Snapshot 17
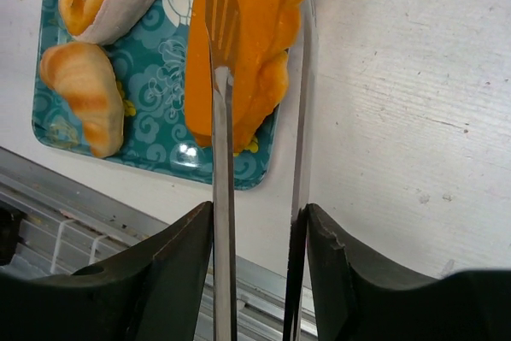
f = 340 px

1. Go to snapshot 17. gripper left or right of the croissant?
right
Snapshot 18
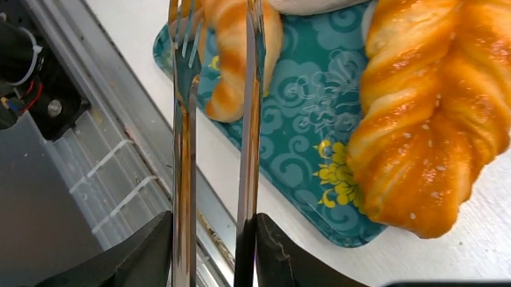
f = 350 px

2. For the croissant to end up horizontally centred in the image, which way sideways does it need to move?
left
